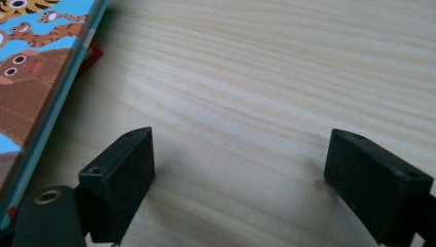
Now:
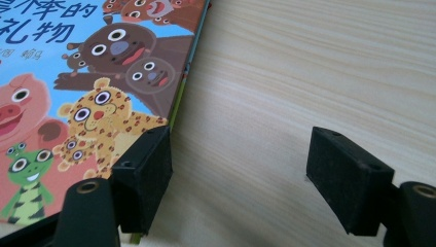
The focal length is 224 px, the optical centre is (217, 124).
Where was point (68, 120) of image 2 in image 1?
out of view
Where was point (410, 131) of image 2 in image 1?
out of view
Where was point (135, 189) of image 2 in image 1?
on the gripper
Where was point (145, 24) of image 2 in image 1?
out of view
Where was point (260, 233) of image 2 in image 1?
out of view
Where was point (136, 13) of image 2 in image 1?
out of view
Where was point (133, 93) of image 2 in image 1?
out of view
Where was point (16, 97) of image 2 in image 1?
out of view
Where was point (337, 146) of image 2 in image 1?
on the gripper
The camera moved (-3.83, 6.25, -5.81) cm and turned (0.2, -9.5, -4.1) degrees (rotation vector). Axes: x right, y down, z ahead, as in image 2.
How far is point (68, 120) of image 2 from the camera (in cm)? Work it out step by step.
Same point in image 1: out of view, so can't triangulate
Estimated depth ≈ 11.6 cm
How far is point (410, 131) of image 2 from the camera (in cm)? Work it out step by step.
Same point in image 1: out of view, so can't triangulate
Estimated depth ≈ 12.6 cm
